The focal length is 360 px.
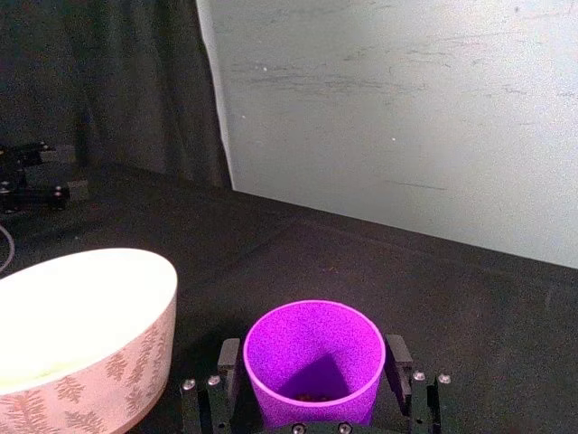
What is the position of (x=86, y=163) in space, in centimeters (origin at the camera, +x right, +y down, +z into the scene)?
(-46.4, -12.4, 81.0)

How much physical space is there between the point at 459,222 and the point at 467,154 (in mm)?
138

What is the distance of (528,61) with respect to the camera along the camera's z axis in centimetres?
53.5

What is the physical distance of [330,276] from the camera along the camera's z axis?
0.355 metres

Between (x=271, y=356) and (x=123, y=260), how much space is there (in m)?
0.161

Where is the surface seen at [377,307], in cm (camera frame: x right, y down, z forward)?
(7.7, 7.9, 30.8)

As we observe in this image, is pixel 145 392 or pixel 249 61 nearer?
pixel 145 392

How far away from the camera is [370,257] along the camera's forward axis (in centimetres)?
38.0

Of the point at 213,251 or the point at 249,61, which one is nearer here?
the point at 213,251

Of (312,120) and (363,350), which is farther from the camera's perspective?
(312,120)

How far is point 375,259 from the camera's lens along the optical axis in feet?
1.232

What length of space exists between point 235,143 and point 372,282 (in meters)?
0.726

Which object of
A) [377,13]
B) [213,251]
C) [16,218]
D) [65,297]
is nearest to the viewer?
[65,297]

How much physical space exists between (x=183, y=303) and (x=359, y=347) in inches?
8.61

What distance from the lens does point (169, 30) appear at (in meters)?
0.836

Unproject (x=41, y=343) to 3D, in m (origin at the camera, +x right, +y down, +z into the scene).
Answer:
(-0.175, 0.089, 0.249)

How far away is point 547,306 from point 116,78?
0.885 metres

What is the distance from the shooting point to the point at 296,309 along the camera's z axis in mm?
160

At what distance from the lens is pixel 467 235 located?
69.3cm

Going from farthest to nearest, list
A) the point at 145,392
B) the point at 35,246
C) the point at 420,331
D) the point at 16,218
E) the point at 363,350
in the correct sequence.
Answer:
the point at 16,218
the point at 35,246
the point at 420,331
the point at 145,392
the point at 363,350

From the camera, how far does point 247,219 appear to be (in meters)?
0.491

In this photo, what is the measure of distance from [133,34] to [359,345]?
34.90 inches

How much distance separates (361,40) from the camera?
67.0 cm
